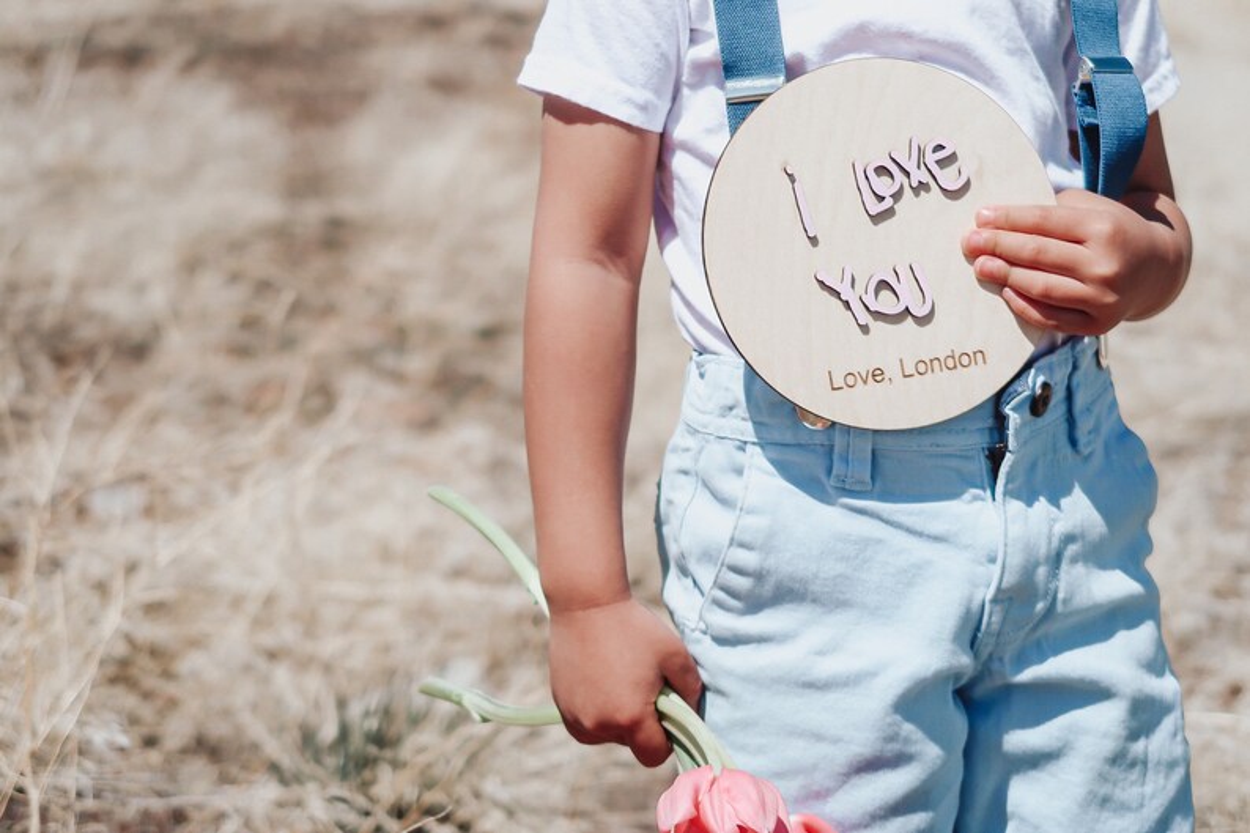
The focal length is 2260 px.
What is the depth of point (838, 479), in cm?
110.1
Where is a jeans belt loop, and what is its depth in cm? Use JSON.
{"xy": [1077, 397], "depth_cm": 113.7}
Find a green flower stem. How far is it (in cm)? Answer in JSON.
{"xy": [496, 710], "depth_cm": 117.6}
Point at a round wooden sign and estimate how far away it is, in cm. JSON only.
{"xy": [868, 241], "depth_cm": 108.0}
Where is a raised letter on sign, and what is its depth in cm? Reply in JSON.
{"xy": [800, 203], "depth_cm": 107.5}
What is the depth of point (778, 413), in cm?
111.1
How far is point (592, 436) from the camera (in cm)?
112.9
